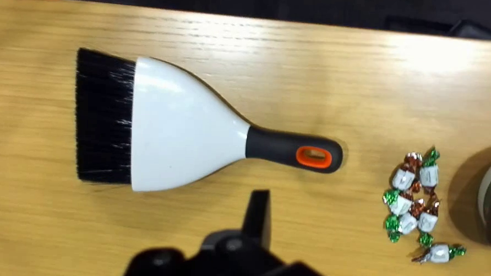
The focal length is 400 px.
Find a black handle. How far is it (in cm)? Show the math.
Pixel: (310, 152)
Opposite edges: (246, 140), (341, 159)
Span in pixels = sqrt((341 - 246)^2 + (159 - 140)^2) = 97 px
Physical span: about 10.0 cm
Distance from the camera = focal length * physical span / span in pixels = 400 * 10.0 / 97 = 41.2 cm
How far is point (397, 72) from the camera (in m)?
0.423
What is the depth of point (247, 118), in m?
0.442
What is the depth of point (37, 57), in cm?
43.5
